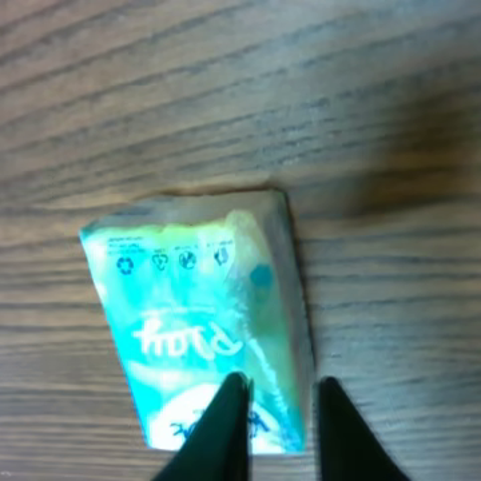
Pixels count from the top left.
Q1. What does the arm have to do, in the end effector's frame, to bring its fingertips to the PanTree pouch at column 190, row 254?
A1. 2.5 centimetres to the left, 2.5 centimetres up, 2.0 centimetres forward

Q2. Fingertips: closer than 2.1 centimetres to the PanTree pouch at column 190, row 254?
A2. no

